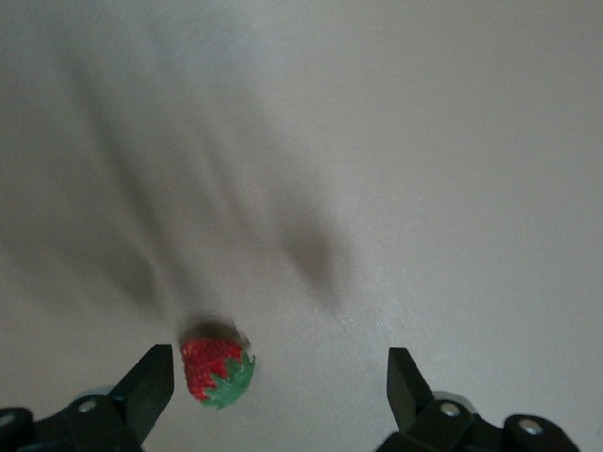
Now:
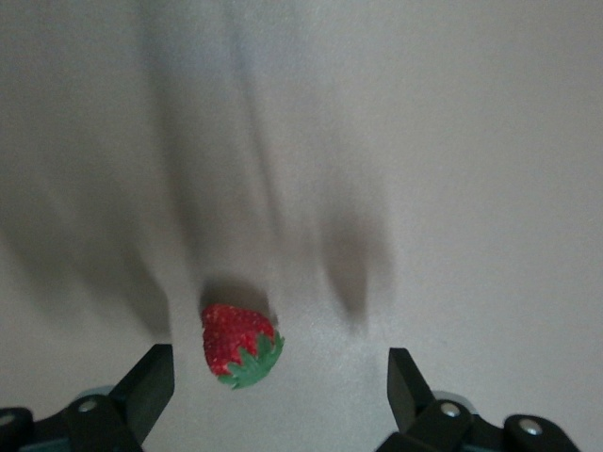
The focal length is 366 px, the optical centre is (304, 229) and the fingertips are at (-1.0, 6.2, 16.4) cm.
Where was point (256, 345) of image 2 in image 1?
[226, 368]
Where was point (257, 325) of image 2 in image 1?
[225, 351]
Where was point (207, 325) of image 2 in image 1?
[185, 360]
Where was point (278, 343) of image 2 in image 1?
[246, 362]
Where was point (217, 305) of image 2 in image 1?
[190, 341]
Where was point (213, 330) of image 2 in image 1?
[189, 363]
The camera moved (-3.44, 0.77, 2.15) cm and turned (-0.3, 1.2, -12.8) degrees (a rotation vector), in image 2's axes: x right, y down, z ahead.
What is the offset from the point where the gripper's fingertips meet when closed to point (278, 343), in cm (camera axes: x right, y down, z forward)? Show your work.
In image 1: (246, 362)
Lens distortion: small
Corrected for the turn = (246, 362) rotated by (0.3, -1.2, 12.8) degrees = (210, 343)
Parallax in x = 210 - 278 = -68 px
Pixels from centre = 210 - 304 = -94 px
Depth = (focal length * move right - pixels from centre * move ahead) / parallax = (366 * (-3.44) - (-94) * 2.15) / (-68) = (-1259.04 - (-202.1)) / (-68) = -1056.94 / (-68) = 15.5 cm
Right of the camera = (x - centre x) * depth / focal length = (278 - 304) * 15.5 / 366 = -1.1 cm
Down from the camera = (y - centre y) * depth / focal length = (343 - 229) * 15.5 / 366 = 4.8 cm
From the fingertips = (right, down, depth) - fingertips = (-1.1, 4.8, 15.5) - (-1.0, 6.2, 16.4) = (-0.1, -1.4, -0.9) cm
Between the fingers? maybe
